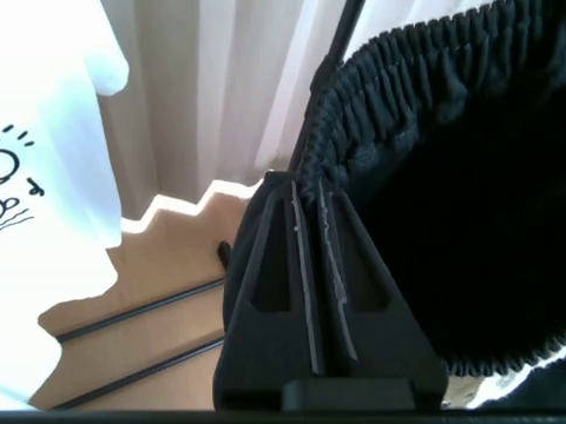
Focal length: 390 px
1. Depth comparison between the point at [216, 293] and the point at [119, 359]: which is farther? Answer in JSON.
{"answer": "point at [216, 293]"}
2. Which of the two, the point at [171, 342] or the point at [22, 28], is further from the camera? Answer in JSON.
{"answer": "point at [171, 342]"}
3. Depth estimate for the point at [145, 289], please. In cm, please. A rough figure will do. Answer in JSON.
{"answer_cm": 110}
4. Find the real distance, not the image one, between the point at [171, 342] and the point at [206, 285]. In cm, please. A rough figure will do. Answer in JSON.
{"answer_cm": 19}
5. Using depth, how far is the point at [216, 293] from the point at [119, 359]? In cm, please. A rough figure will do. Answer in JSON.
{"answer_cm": 31}
